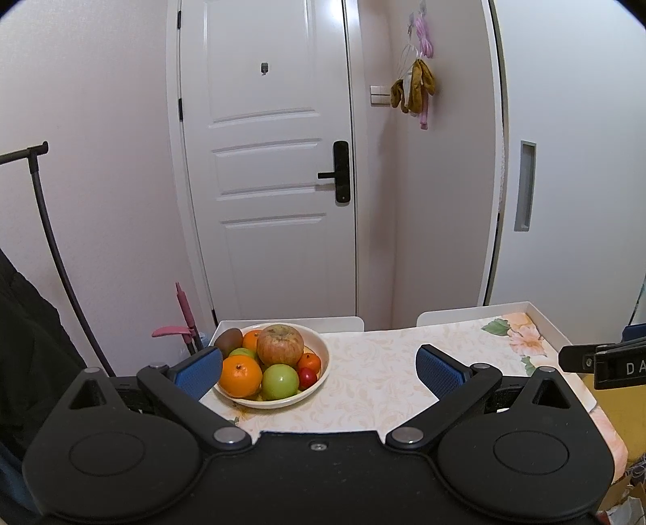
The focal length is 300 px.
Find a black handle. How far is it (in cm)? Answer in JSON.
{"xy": [338, 173], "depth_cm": 126.1}
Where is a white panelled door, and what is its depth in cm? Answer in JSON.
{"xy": [269, 194], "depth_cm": 131.6}
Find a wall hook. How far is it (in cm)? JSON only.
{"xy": [411, 30], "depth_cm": 70.4}
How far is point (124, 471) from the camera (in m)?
0.041
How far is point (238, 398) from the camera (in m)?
0.384
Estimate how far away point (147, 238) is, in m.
1.034
